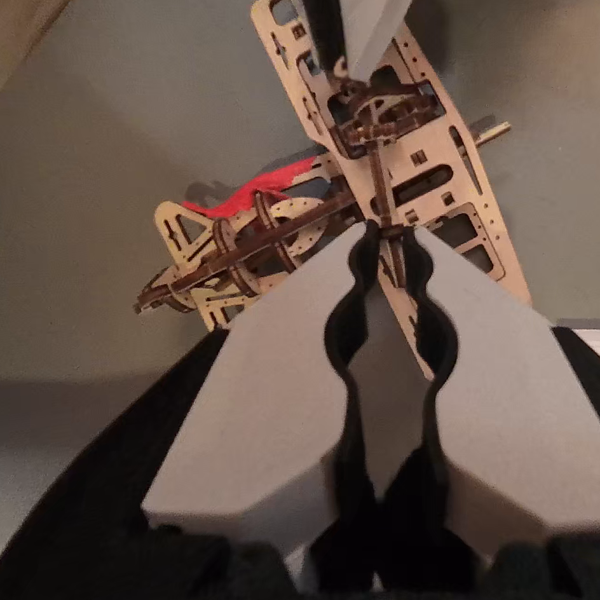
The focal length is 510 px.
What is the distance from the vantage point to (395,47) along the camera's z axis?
0.486 feet

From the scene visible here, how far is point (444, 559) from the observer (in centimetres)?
20.0

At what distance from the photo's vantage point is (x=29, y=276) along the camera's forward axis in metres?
0.249

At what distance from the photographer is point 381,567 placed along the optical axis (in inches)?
8.22

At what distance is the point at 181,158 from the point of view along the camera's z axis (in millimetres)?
224

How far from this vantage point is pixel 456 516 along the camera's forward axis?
0.070 meters
